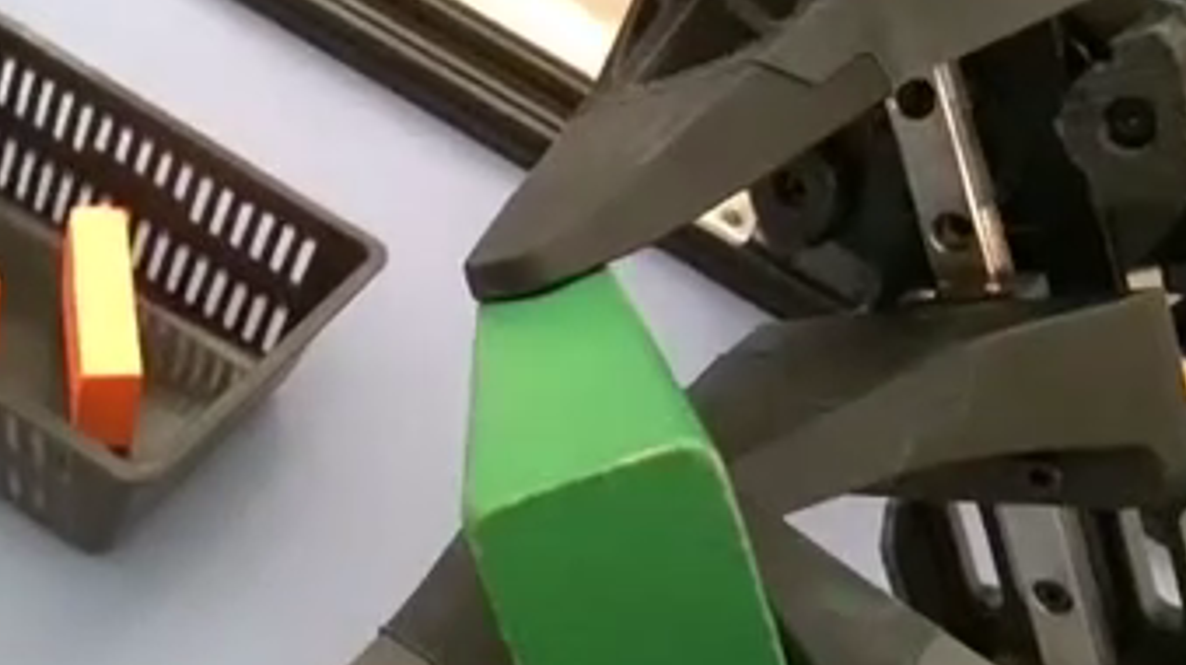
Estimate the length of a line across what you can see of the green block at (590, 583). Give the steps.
Actual size ≈ 1.5 cm
Opposite edges: (494, 613), (744, 536)
Apparent size = √((744 - 494)² + (613 - 536)²) = 262 px
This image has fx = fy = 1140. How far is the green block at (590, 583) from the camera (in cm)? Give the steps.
Distance from the camera = focal length × actual size / apparent size = 1140 × 1.5 / 262 = 6.5 cm
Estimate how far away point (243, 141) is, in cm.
41.7
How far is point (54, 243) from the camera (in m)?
0.34
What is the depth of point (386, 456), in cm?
33.3
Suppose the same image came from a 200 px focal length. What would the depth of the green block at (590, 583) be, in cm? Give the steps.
Distance from the camera = focal length × actual size / apparent size = 200 × 1.5 / 262 = 1.1 cm
